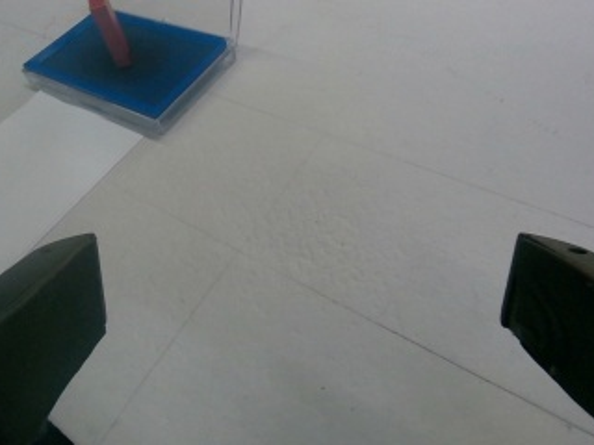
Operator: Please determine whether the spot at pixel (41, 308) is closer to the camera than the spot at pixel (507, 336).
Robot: yep
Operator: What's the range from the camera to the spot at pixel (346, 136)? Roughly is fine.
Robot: 10 inches
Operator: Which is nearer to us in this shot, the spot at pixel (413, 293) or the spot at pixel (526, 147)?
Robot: the spot at pixel (413, 293)
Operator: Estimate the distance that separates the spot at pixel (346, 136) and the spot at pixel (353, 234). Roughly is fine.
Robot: 3 inches
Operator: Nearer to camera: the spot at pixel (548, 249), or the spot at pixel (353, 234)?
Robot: the spot at pixel (548, 249)
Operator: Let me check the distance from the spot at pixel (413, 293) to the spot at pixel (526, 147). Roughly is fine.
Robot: 4 inches
